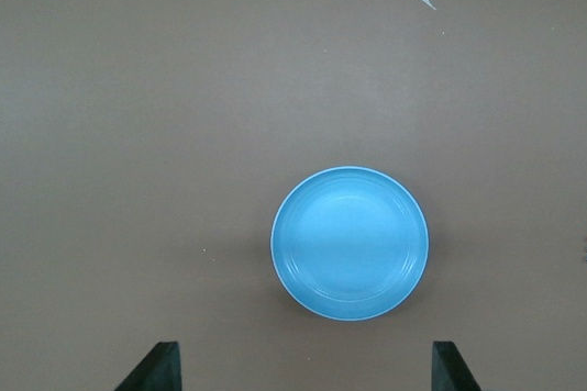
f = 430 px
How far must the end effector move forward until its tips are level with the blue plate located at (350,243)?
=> 0.386 meters.
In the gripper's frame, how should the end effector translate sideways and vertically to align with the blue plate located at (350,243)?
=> 0.030 meters to the right; 0.040 meters down.
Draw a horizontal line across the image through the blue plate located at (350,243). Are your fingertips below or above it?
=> Below.
